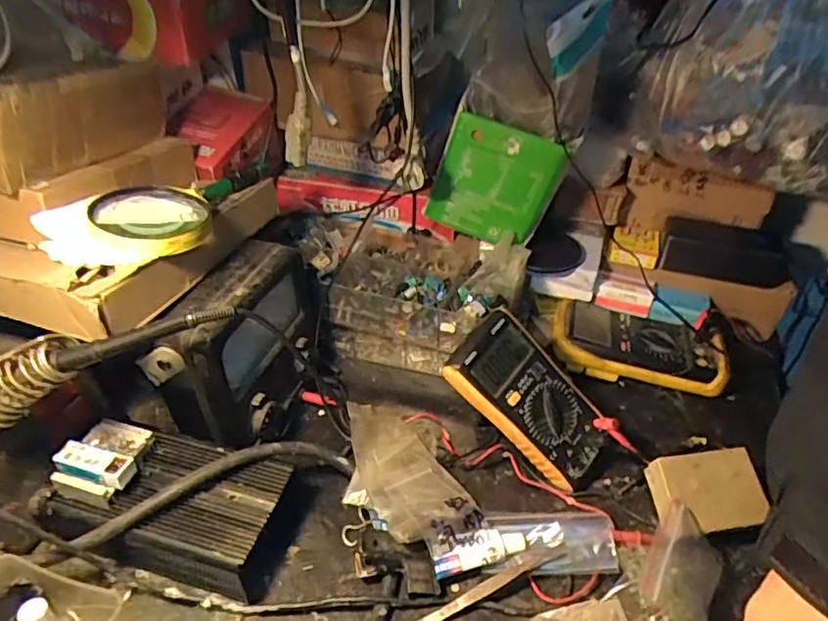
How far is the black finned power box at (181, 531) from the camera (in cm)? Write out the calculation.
Edge pixels: (37, 520), (270, 575)
Physical size ≈ 20.8 cm
Apparent size = √((270 − 37)² + (575 − 520)²) = 239 px
Focal length ≈ 590 px
Depth = focal length × physical size ÷ apparent size = 590 × 20.8 ÷ 239 = 51.3 cm
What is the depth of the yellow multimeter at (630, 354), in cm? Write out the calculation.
Edge pixels: (552, 333), (730, 368)
Physical size ≈ 21.1 cm
Apparent size = √((730 − 552)² + (368 − 333)²) = 181 px
Depth = focal length × physical size ÷ apparent size = 590 × 21.1 ÷ 181 = 68.8 cm
